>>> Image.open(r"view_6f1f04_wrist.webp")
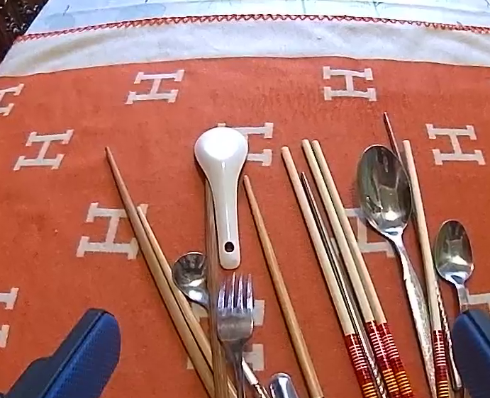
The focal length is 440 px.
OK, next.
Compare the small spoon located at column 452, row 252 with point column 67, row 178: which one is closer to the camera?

small spoon located at column 452, row 252

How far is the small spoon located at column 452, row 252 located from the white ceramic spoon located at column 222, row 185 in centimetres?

16.5

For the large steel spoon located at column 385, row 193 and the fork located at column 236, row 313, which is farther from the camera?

large steel spoon

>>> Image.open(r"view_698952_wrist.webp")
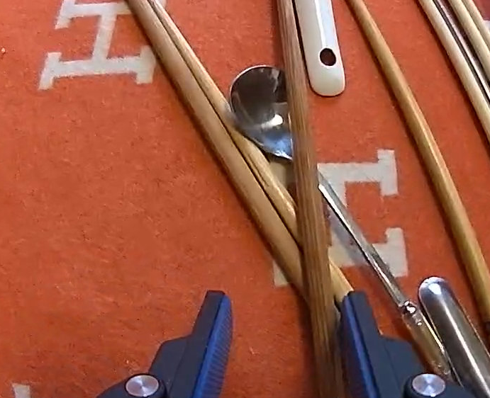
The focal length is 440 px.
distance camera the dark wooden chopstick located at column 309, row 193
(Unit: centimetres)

14.0

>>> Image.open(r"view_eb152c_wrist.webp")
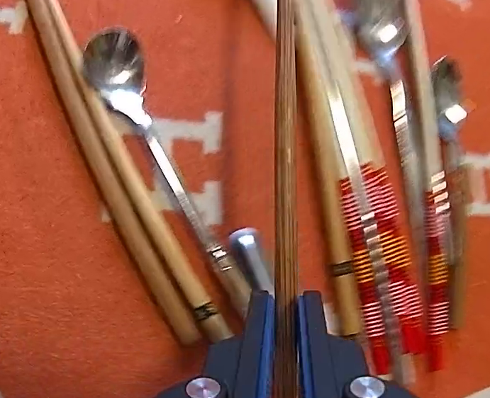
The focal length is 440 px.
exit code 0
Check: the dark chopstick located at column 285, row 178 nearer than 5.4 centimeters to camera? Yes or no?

No

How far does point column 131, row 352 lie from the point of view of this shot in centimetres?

14.8

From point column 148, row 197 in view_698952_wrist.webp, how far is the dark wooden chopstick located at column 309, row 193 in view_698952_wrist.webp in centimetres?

5.3

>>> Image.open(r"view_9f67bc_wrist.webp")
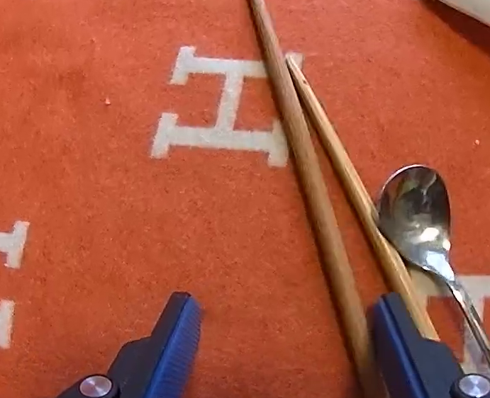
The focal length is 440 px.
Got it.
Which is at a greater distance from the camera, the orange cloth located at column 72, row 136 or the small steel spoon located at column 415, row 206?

orange cloth

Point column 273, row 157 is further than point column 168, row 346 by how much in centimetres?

4.6

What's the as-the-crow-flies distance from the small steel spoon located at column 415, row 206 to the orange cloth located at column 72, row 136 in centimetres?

12.1

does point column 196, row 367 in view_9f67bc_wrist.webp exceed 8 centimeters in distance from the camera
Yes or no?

Yes

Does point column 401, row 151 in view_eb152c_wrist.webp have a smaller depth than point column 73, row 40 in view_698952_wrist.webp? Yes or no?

No

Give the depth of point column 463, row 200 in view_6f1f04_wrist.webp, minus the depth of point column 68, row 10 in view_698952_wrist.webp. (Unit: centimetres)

13.9

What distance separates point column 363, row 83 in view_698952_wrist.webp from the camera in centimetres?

15.8

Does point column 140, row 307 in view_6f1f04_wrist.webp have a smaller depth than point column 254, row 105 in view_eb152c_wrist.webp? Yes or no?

No

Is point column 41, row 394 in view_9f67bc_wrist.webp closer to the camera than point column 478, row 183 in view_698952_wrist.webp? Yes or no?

Yes

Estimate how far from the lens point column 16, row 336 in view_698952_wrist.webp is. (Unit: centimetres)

12.9

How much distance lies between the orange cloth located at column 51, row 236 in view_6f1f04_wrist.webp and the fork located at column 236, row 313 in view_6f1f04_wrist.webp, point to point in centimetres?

15.6

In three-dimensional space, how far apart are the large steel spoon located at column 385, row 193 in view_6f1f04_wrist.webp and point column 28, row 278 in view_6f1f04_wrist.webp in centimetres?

26.1

